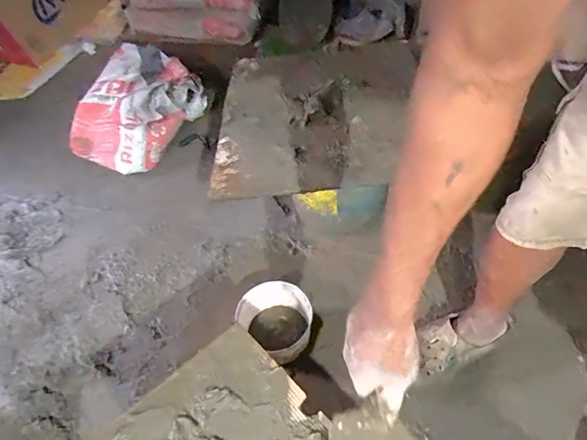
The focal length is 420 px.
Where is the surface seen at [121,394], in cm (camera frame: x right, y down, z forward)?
(-38.4, 38.9, 94.7)

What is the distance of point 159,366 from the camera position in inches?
38.60

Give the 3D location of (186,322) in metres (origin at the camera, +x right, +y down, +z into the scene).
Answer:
(-0.265, 0.253, 1.047)

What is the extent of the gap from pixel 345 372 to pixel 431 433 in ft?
0.672

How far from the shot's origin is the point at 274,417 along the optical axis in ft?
1.807

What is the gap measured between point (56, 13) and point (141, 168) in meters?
1.255

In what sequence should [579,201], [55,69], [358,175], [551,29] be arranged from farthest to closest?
[55,69], [358,175], [579,201], [551,29]

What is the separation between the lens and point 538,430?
0.847 metres

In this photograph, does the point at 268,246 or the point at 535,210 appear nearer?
the point at 535,210

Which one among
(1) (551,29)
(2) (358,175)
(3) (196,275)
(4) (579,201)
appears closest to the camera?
(1) (551,29)

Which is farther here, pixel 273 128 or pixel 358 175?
pixel 273 128

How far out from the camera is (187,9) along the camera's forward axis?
183.2cm

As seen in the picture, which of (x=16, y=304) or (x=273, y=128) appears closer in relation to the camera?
(x=273, y=128)

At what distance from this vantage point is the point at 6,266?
4.005ft

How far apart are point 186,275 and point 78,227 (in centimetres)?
41.4

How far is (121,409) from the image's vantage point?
927mm

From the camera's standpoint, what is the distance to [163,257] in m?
1.195

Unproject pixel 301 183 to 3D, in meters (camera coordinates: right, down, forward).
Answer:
(0.015, -0.071, 0.823)

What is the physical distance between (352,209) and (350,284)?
0.625ft

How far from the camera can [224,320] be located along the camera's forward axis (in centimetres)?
105.4

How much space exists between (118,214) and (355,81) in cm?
82.0

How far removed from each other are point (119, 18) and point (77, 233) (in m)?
1.329

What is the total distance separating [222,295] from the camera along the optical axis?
3.569 ft
